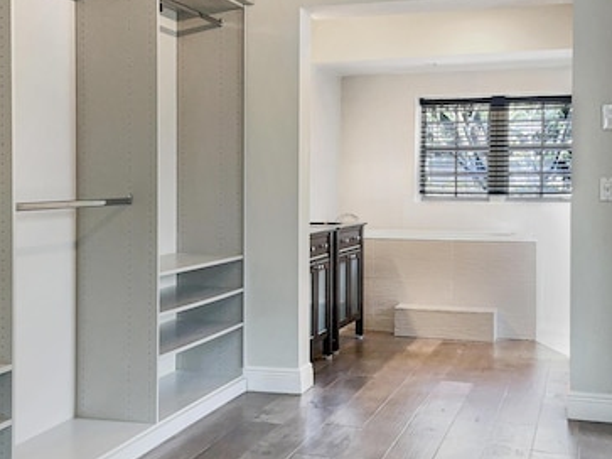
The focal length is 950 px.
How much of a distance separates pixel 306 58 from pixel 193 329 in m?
1.59

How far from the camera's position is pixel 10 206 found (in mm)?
2880

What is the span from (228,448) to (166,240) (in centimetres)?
139

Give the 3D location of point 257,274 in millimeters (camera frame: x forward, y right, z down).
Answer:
(5136, -267, 244)

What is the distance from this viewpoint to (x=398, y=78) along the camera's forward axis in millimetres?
8209

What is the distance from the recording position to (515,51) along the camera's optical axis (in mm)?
6790

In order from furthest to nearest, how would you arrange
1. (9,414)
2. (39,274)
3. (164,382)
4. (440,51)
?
(440,51)
(164,382)
(39,274)
(9,414)

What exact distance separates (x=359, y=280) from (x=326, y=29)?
6.28 feet

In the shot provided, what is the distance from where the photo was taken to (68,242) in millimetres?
4046

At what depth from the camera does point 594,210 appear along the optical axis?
4572 mm

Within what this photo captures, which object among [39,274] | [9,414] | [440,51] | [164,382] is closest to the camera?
[9,414]

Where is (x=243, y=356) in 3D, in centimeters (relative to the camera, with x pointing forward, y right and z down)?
(516, -34, 70)

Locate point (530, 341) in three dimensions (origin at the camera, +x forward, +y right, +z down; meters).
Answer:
(7.34, 1.73, 0.87)

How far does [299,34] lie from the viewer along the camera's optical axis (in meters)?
5.06

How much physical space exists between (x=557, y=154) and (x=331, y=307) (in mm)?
2604

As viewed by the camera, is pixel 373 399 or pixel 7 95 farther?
pixel 373 399

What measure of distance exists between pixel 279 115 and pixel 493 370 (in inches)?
87.3

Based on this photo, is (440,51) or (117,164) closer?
(117,164)

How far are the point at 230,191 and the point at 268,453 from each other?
1.65 meters

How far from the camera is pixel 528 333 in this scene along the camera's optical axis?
7.48 m

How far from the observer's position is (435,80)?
8.13 meters

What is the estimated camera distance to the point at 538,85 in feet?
25.9

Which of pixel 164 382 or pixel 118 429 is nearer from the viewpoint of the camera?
pixel 118 429
